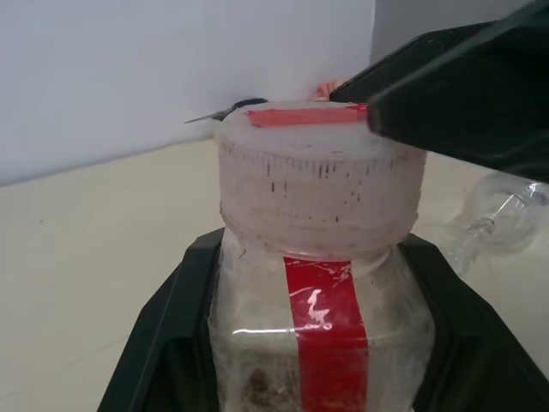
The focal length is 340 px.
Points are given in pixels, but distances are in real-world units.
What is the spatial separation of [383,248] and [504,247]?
309mm

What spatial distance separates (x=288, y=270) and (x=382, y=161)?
0.084 feet

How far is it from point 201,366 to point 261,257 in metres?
0.022

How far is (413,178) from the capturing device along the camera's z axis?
61 mm

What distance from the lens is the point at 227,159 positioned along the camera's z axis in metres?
0.061

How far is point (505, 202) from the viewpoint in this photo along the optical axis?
0.294 m

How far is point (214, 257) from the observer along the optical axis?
7.4cm

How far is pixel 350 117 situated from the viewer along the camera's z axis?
65mm

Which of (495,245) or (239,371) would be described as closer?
(239,371)

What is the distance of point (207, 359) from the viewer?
0.200ft

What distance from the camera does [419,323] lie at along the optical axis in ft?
0.199

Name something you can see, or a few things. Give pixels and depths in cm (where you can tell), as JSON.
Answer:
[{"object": "wine glass", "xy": [506, 207]}, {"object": "red label strip", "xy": [326, 322], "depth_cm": 5.8}]

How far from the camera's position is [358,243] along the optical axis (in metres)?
0.062

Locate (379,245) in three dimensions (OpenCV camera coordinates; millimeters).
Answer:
(20, 7, 63)

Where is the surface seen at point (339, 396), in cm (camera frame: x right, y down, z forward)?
(1.2, 3.4, 6.1)

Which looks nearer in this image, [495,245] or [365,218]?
[365,218]

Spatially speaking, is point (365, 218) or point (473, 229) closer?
point (365, 218)
